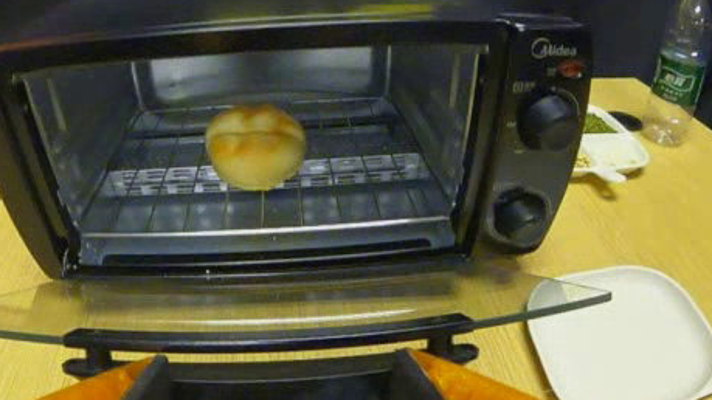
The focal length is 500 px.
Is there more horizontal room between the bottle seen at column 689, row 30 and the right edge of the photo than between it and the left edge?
no

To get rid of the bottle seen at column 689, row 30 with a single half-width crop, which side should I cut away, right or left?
right

